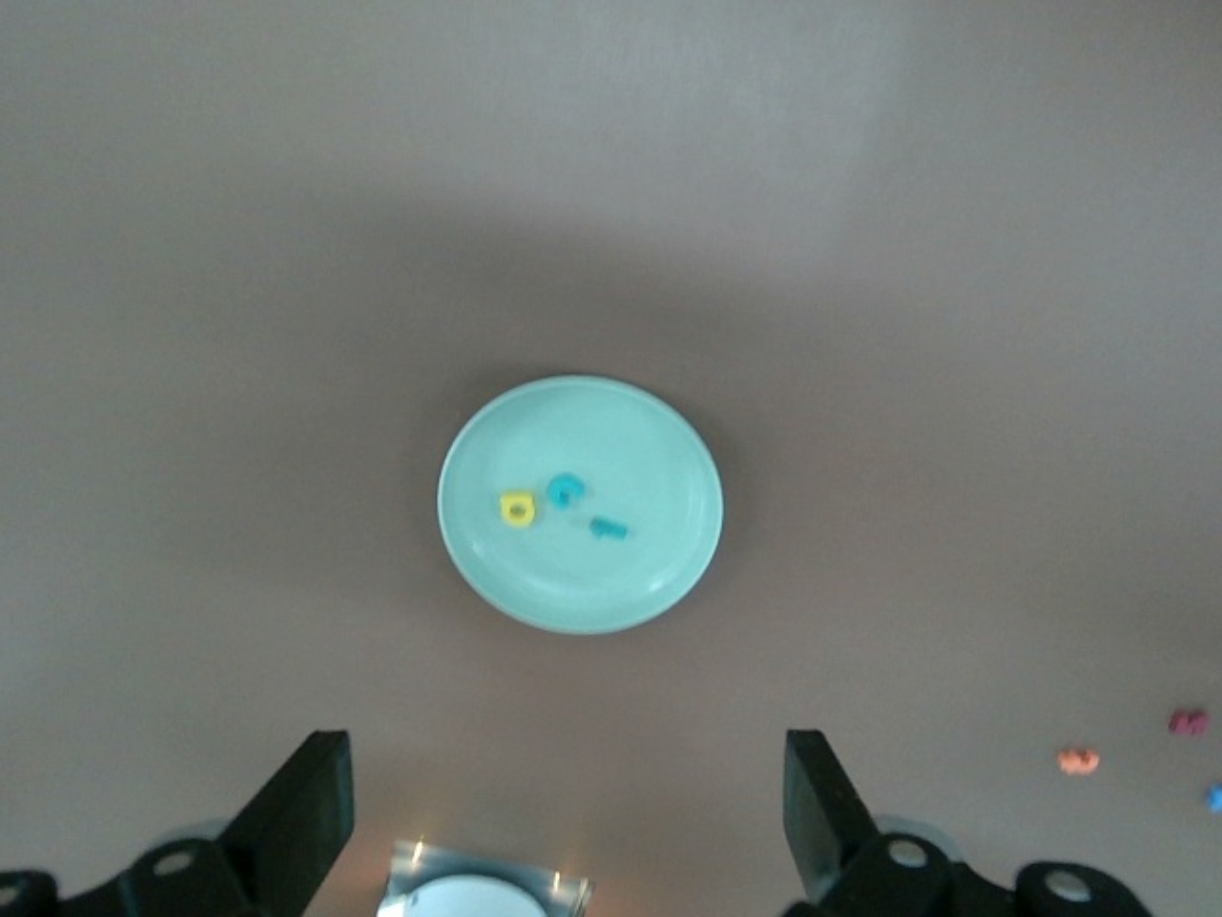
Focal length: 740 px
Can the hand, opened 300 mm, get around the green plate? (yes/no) Yes
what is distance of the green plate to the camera 548 mm
